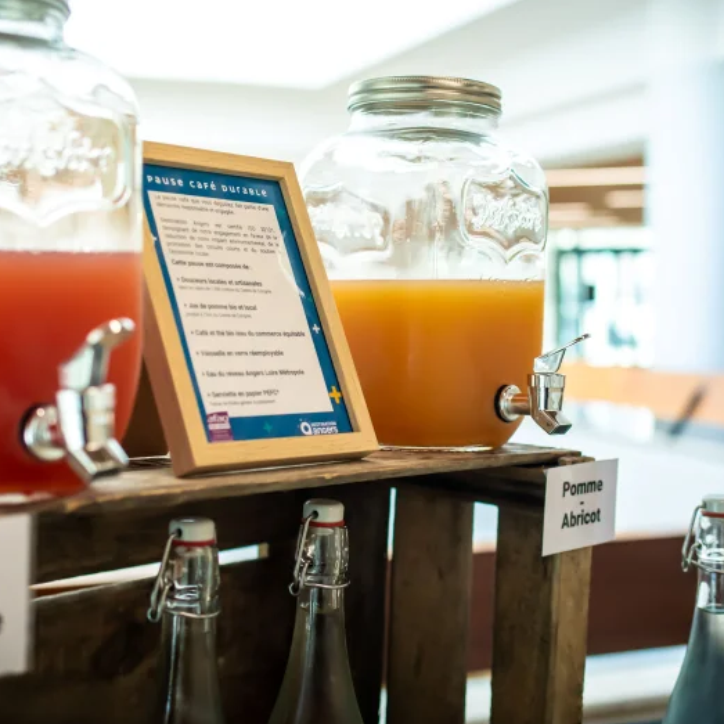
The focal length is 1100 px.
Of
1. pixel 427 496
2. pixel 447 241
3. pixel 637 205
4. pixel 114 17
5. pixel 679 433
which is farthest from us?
pixel 637 205

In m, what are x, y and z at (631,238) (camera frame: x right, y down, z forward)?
(3.53, -1.61, 14.37)

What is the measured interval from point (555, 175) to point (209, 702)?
903 centimetres

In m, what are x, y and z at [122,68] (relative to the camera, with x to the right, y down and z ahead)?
(-1.63, -2.00, 7.51)

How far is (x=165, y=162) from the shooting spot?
747mm

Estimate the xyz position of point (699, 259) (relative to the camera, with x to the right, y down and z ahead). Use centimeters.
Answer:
(152, -46, 494)

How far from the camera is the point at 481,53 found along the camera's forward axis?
6294 mm

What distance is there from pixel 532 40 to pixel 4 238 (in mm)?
5753

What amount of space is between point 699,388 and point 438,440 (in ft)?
10.5

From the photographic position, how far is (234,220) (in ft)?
2.52

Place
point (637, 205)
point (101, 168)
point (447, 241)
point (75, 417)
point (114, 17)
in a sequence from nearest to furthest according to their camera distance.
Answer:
point (75, 417), point (101, 168), point (447, 241), point (114, 17), point (637, 205)

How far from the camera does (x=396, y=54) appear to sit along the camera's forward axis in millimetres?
6330

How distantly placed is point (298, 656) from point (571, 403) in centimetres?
599

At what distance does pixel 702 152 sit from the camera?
4.95 metres

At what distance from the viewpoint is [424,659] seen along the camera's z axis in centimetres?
103

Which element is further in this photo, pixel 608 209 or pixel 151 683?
pixel 608 209

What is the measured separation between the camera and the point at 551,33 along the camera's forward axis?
580cm

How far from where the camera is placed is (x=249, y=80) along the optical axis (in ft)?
25.1

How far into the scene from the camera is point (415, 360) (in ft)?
2.66

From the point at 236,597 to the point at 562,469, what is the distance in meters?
0.34

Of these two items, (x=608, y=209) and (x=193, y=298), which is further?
(x=608, y=209)

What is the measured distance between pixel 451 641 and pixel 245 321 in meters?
0.44

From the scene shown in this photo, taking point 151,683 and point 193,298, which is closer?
point 193,298
